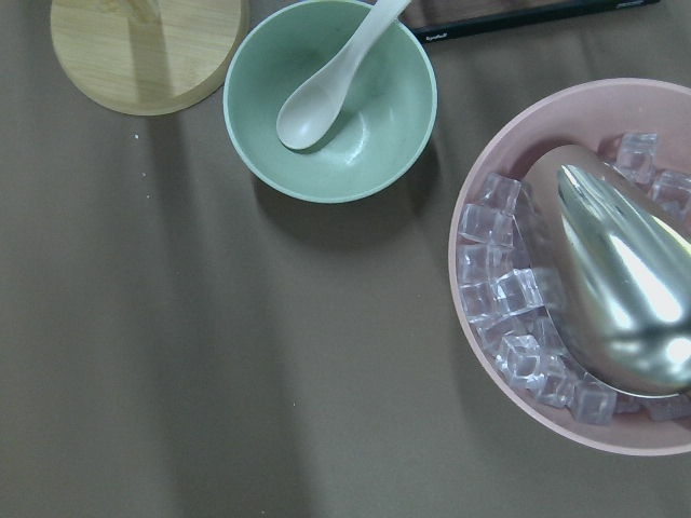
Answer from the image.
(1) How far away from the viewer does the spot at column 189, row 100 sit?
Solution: about 37.2 centimetres
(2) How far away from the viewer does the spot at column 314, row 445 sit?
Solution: about 34.6 centimetres
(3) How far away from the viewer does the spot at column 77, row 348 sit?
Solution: about 35.6 centimetres
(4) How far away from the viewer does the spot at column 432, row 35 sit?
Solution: about 37.4 centimetres
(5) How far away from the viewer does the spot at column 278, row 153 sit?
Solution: about 35.6 centimetres
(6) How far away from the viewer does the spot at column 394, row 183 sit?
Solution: about 36.7 centimetres
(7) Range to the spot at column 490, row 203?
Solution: about 30.9 centimetres
